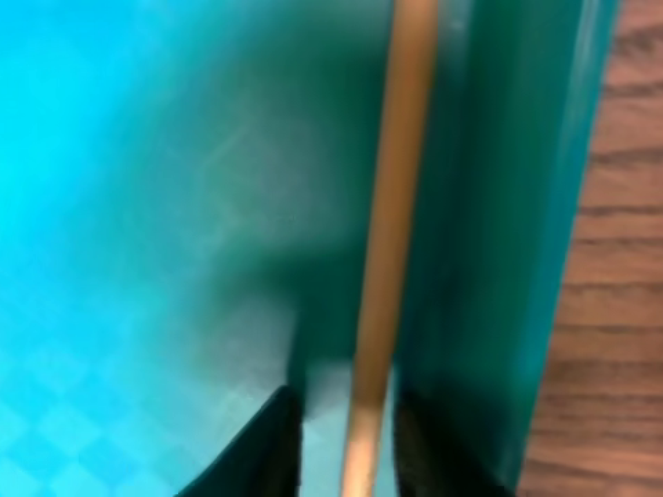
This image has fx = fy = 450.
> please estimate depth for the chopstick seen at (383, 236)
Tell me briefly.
It's 0.076 m away.
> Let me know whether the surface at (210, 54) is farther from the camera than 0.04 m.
yep
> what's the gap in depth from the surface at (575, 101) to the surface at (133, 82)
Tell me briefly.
Approximately 0.021 m.
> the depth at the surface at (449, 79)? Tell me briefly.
The camera is 0.072 m from the surface at (449, 79).
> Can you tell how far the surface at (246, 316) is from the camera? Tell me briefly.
The surface at (246, 316) sits about 0.089 m away.
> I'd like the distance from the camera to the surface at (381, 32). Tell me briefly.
The surface at (381, 32) sits about 0.071 m away.
